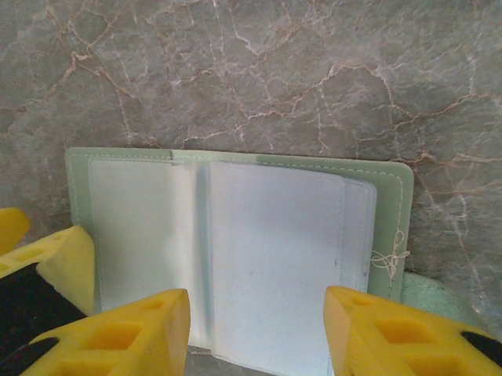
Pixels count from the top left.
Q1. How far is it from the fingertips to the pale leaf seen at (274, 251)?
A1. approx 1.6 inches

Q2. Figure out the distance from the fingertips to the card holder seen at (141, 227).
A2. I'd put it at 3.4 inches.

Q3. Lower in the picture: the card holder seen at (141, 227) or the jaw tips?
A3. The jaw tips are lower in the picture.

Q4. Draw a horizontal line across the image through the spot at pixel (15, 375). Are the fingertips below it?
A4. No.

